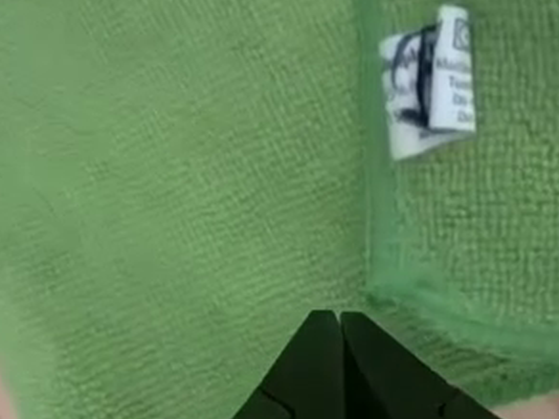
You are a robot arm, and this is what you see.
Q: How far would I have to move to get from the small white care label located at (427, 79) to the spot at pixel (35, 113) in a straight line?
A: 91 millimetres
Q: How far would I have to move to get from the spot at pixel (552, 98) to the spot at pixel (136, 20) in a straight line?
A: 87 millimetres
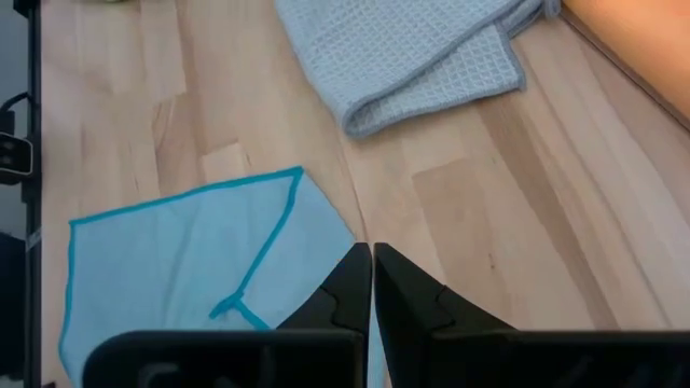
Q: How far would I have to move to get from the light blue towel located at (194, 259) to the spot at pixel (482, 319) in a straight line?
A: 293 millimetres
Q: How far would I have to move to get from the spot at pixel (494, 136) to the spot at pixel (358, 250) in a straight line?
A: 213 millimetres
